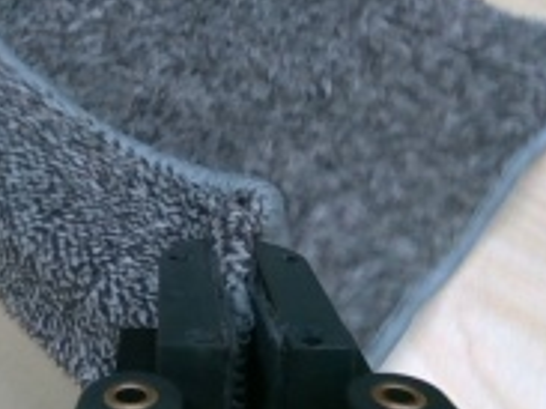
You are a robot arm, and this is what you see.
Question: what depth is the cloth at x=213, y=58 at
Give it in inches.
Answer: About 8.2 inches.

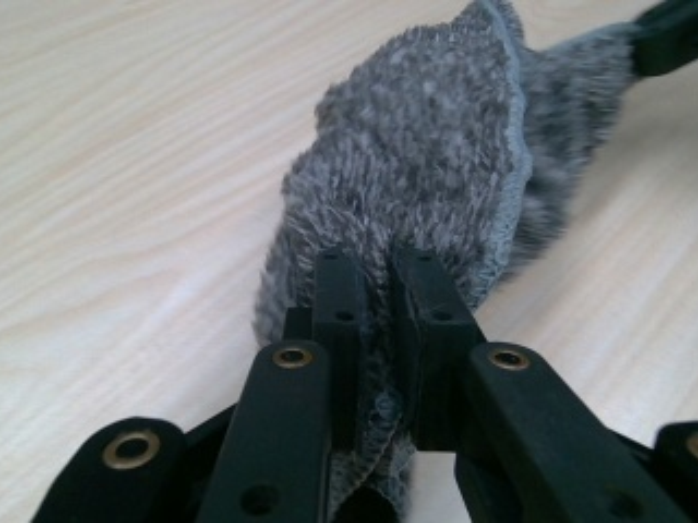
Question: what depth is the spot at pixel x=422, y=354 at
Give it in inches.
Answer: About 3.1 inches.

